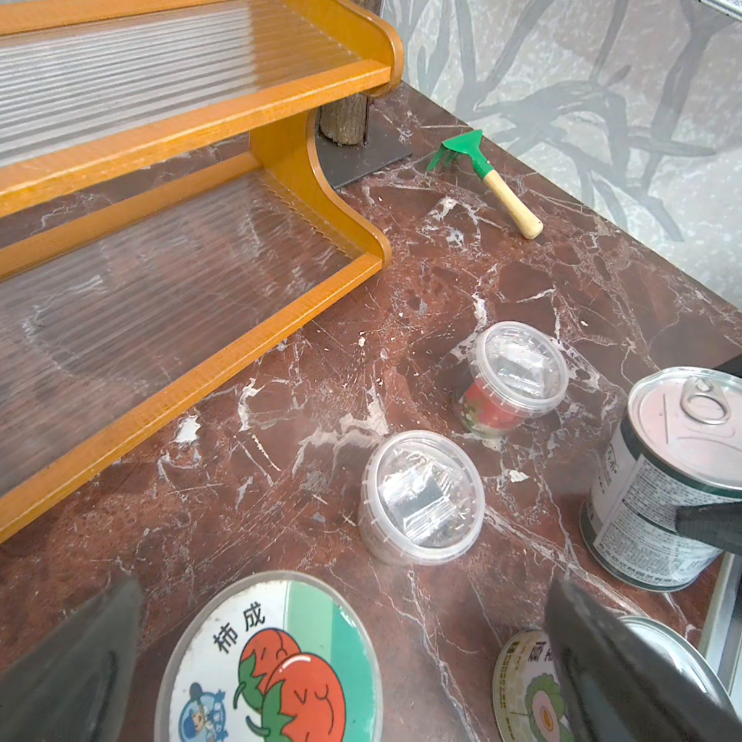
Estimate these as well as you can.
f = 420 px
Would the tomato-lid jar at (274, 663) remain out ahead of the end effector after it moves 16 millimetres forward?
Yes

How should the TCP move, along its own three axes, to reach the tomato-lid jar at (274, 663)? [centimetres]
Left 2.5 centimetres; down 7.8 centimetres; forward 3.3 centimetres

